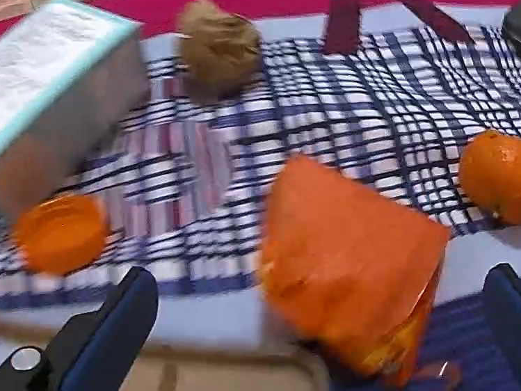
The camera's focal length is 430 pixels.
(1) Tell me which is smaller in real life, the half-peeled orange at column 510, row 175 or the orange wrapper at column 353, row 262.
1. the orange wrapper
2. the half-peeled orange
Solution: 2
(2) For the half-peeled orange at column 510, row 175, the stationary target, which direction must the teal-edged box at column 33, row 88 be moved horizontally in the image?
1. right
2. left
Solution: 1
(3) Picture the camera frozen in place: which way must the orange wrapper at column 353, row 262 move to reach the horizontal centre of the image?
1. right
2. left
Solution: 2
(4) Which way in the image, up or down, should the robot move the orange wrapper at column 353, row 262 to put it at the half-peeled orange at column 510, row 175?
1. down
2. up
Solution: 2
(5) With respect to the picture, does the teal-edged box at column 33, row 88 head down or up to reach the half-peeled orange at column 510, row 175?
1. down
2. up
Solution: 1
